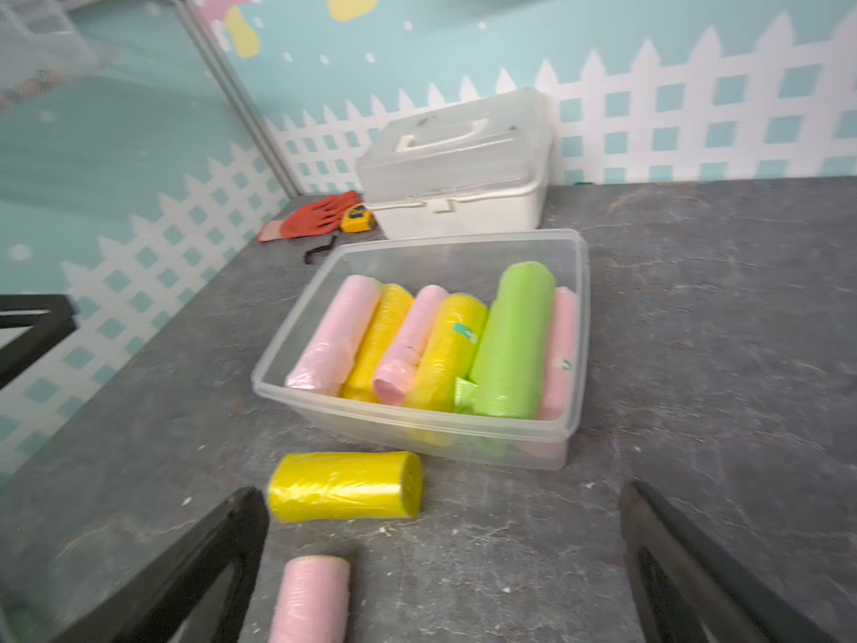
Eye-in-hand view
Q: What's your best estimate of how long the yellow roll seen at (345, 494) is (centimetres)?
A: Probably 13.7 centimetres.
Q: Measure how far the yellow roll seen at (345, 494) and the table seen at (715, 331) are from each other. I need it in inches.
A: ~14.2 inches
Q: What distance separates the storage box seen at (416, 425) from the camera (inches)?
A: About 10.7 inches from the camera.
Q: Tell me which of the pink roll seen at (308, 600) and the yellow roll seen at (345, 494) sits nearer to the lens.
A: Closer: the pink roll
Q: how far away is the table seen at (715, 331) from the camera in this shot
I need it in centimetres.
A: Looks like 34.1 centimetres.
